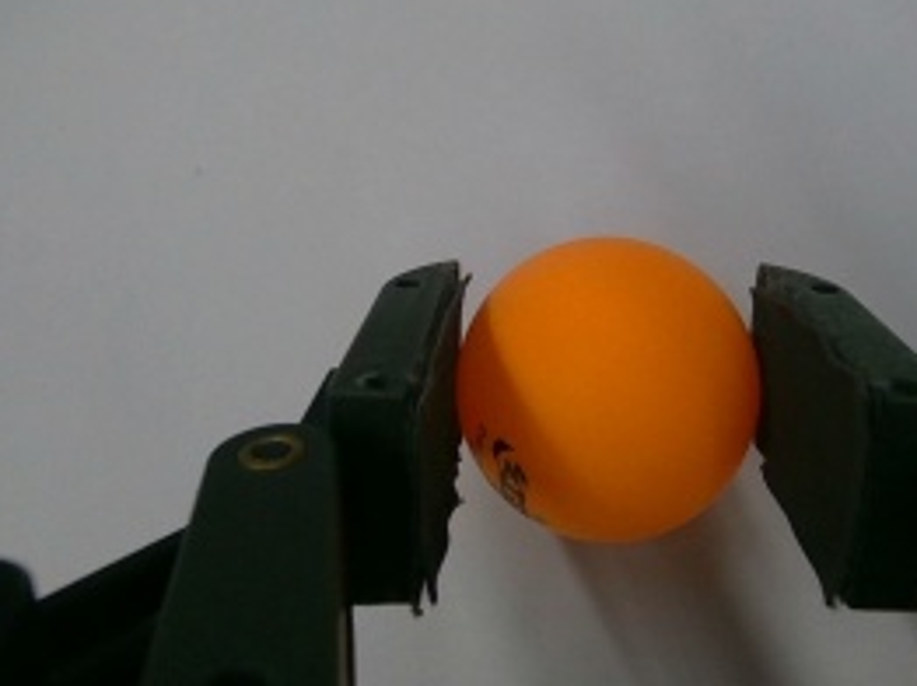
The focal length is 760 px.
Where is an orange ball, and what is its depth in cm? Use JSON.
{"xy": [607, 390], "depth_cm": 7.4}
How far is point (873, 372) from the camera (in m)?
0.070
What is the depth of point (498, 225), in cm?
15.1
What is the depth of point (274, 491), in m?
0.061
